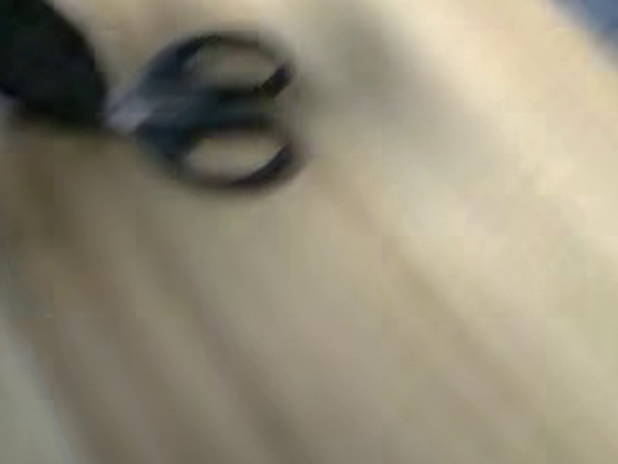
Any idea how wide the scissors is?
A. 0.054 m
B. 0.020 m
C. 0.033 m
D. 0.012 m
A.
